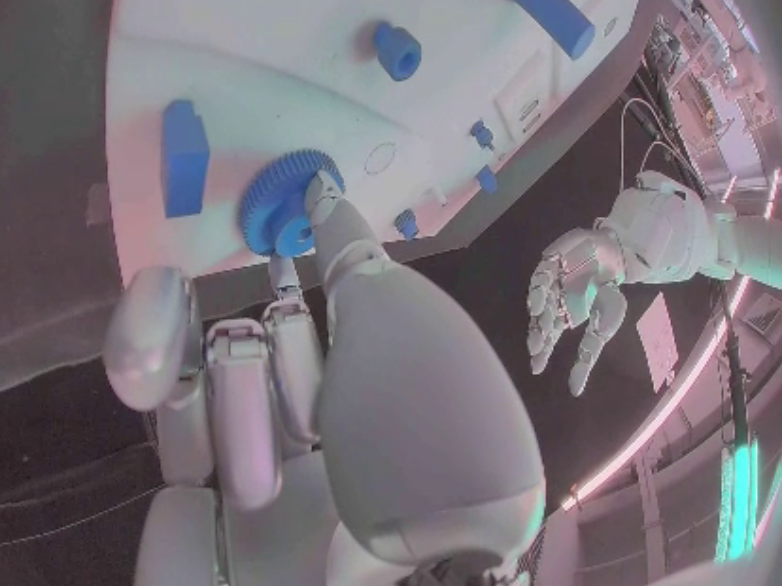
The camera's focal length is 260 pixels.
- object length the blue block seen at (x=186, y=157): 3.1 cm
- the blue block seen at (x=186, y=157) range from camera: 5.7 cm
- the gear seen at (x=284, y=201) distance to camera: 11.9 cm
